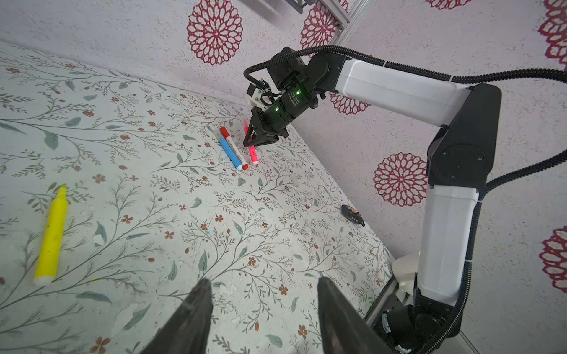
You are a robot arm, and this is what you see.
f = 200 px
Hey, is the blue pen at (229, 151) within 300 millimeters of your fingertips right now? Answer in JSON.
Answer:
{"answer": false}
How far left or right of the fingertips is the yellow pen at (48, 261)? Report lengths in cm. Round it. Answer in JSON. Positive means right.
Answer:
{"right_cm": -23}
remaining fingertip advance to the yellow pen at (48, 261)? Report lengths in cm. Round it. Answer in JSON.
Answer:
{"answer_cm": 9}
